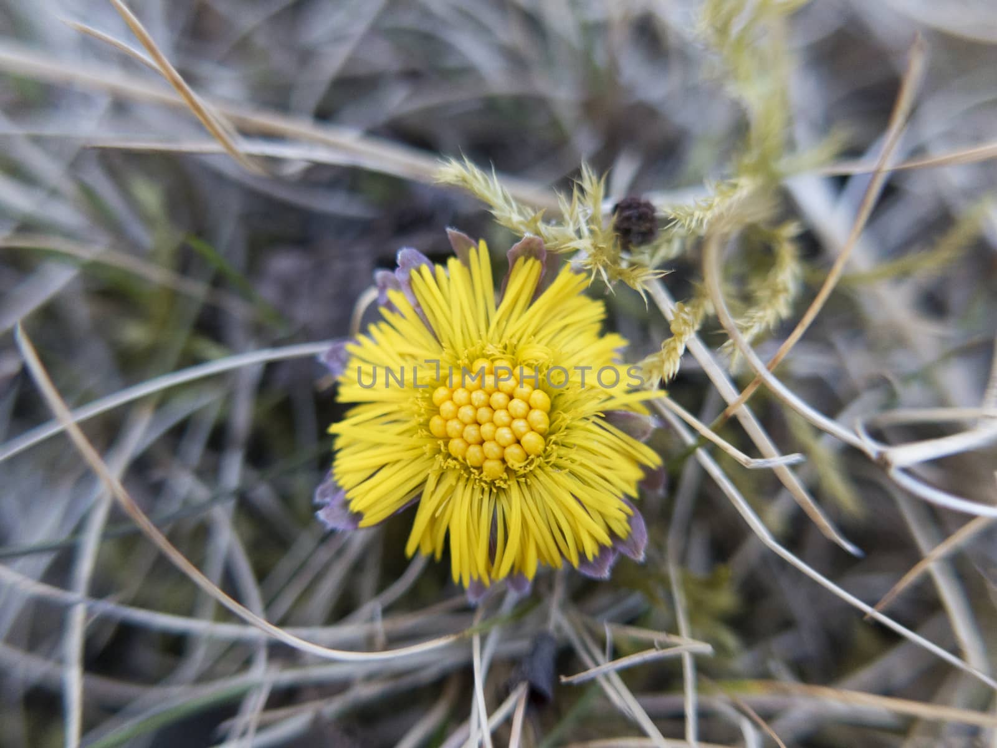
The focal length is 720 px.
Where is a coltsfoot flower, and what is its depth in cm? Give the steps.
Pixel: (490, 420)
Opposite edges: (391, 273), (597, 576)
Size in pixels = √((597 - 391)² + (576 - 273)²) = 366 px
True size ≈ 2.4 cm
Depth = focal length × true size / size in pixels = 720 × 2.4 / 366 = 4.7 cm
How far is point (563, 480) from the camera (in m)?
0.05
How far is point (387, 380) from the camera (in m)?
0.05
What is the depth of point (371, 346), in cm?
4.8
